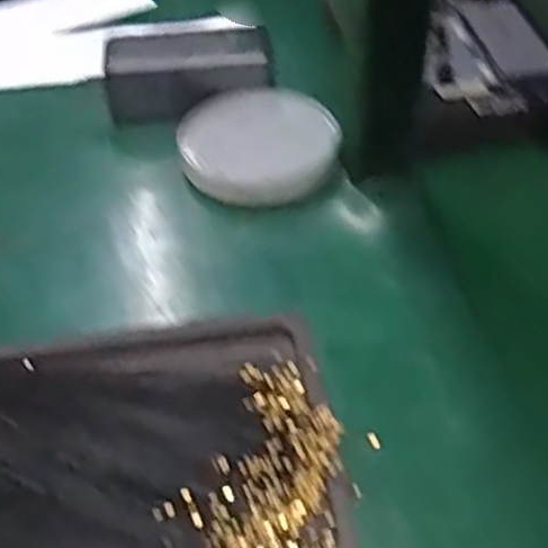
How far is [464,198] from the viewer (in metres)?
0.552

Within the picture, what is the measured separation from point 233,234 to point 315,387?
16.2cm

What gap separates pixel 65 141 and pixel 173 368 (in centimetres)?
22.9

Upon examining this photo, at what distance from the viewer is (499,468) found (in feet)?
1.344

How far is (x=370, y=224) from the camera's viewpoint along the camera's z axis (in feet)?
1.726

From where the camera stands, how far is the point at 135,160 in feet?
1.853

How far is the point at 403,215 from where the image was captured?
0.533 m

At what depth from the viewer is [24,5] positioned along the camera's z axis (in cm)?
71.6

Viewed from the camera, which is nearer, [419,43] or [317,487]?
[317,487]

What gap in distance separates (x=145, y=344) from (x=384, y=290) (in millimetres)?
150

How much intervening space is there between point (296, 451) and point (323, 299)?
5.00 inches

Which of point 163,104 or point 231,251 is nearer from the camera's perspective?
point 231,251

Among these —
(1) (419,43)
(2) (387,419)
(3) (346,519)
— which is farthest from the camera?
(1) (419,43)

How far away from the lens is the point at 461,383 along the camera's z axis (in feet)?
1.457

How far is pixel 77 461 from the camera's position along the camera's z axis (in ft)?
1.266

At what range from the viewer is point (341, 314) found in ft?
1.555

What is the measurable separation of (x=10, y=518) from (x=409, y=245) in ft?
0.945

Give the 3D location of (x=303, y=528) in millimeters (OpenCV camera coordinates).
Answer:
(13, 116, 362)

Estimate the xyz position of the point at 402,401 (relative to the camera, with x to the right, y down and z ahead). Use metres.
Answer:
(0.069, 0.068, 0.427)

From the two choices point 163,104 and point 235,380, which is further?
point 163,104

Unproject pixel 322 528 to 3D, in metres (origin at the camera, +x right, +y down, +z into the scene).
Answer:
(0.022, 0.115, 0.360)

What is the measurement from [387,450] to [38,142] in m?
0.342

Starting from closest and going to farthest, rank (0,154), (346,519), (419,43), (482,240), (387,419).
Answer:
(346,519)
(387,419)
(419,43)
(482,240)
(0,154)
